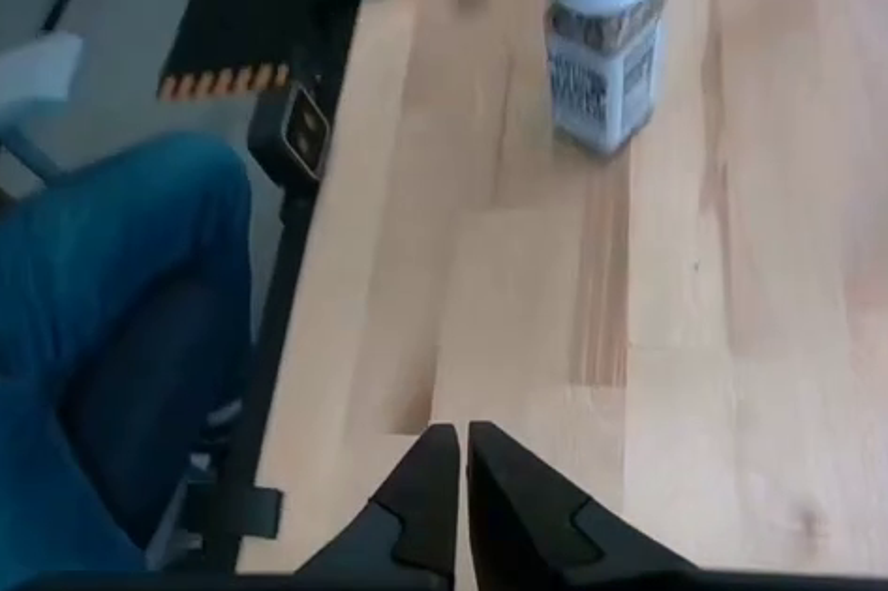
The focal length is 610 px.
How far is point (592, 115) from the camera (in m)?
0.309
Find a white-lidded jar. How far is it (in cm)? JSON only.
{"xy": [605, 34], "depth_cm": 26.0}
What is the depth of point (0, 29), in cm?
218.3
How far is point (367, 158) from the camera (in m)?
0.385
